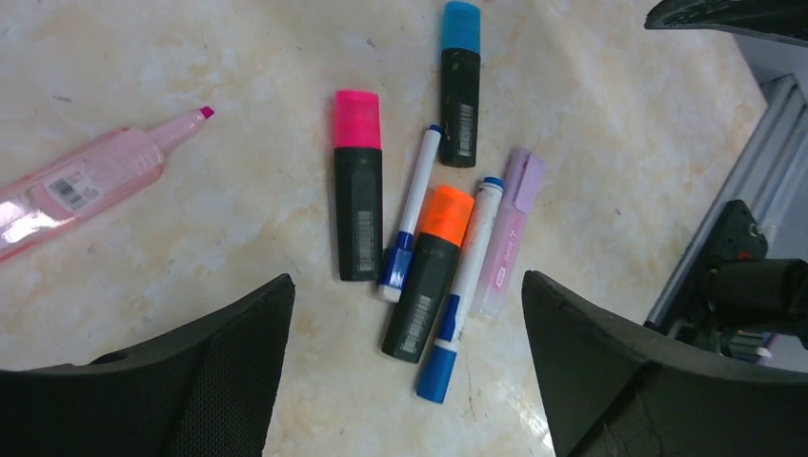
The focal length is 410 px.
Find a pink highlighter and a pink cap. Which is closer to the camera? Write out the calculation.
Pink highlighter: at (66, 192), depth ≈ 16.7 cm
Pink cap: at (357, 130), depth ≈ 22.4 cm
Depths: 16.7 < 22.4
Answer: pink highlighter
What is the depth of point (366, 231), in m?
0.23
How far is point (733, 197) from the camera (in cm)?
41.6
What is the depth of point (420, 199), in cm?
24.7
